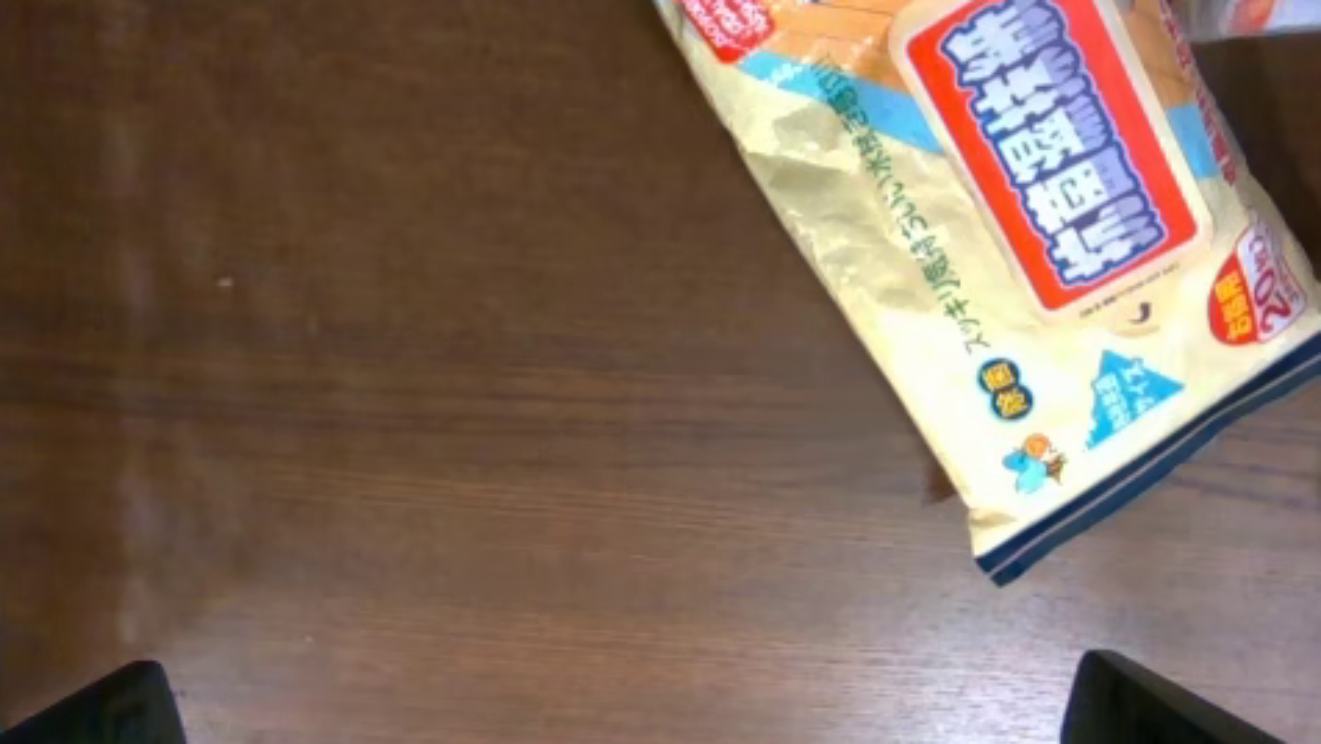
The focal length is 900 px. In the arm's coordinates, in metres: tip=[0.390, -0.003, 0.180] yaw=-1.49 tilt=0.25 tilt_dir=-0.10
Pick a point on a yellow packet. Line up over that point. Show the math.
Yellow packet: pixel (933, 43)
Where the gripper would land: (599, 369)
Gap right in the picture ≈ 0.086 m
Gap up in the picture ≈ 0.092 m
Picture right, in the arm's axes = (cos(yaw), sin(yaw)) = (cos(-1.49), sin(-1.49)) = (0.081, -0.997)
Picture up, in the arm's axes = (-sin(yaw), cos(yaw)) = (0.997, 0.081)
Move = gap right · picture right + gap up · picture up = 0.086 · (0.081, -0.997) + 0.092 · (0.997, 0.081) = (0.099, -0.078) m
Goal = tip + move = (0.390, -0.003) + (0.099, -0.078) = (0.489, -0.081) m
Length of the move = √(0.099² + (-0.078)²) = 0.126 m
Lined up to begin with (within 0.02 m)? 0.126 ≥ 0.02, so no
